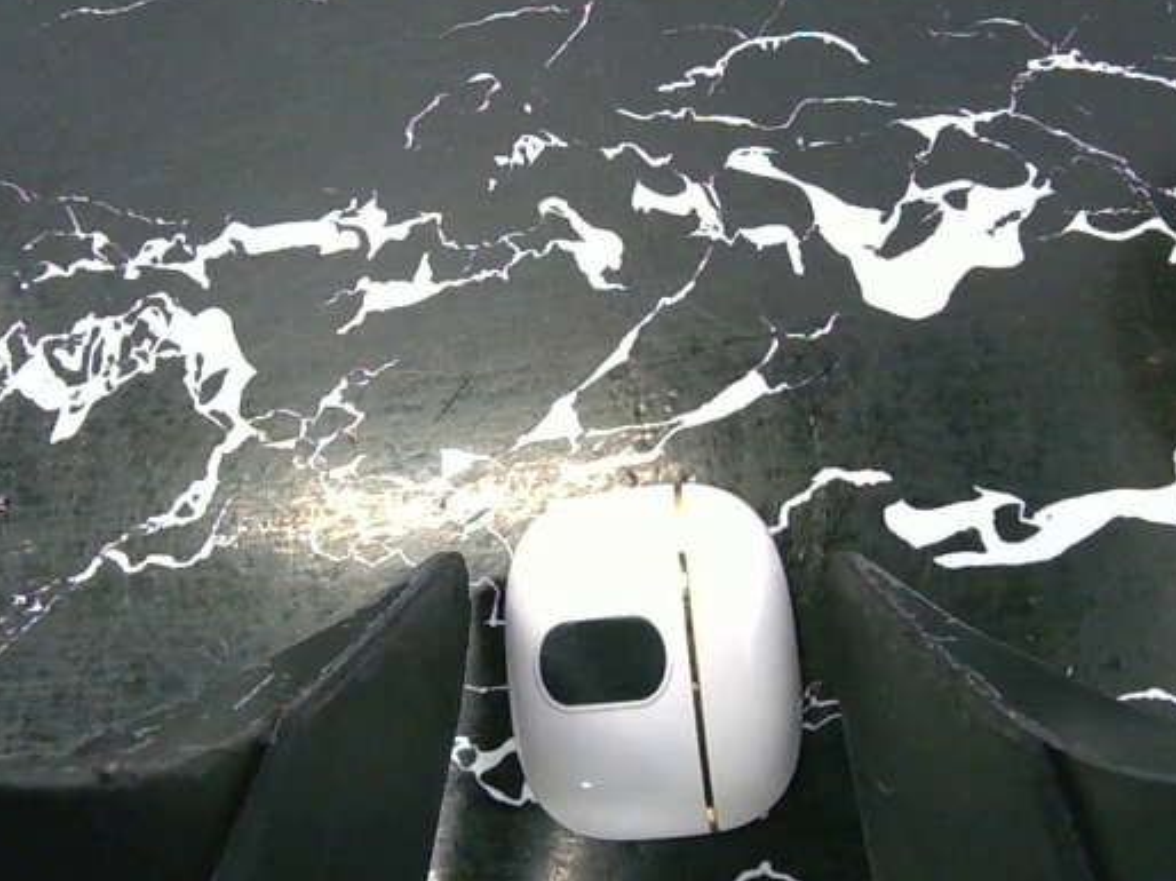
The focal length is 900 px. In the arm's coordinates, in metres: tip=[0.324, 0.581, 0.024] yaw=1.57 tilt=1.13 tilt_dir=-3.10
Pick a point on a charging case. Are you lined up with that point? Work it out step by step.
Charging case: at (653, 692)
Going straight down, the gripper lands at: (638, 570)
Offset right in the picture ~ 0.003 m
Offset up in the picture ~ -0.019 m
Picture right, in the arm's axes = (cos(yaw), sin(yaw)) = (cos(1.57), sin(1.57)) = (0.001, 1.000)
Picture up, in the arm's axes = (-sin(yaw), cos(yaw)) = (-1.000, 0.001)
Move = offset right * picture right + offset up * picture up = 0.003 * (0.001, 1.000) + (-0.019) * (-1.000, 0.001) = (0.019, 0.003) m
Goal = tip + move = (0.324, 0.581) + (0.019, 0.003) = (0.343, 0.584) m
Distance to move = sqrt(0.019**2 + 0.003**2) = 0.019 m
Lined up (within 0.02 m)? 0.019 < 0.02, so yes
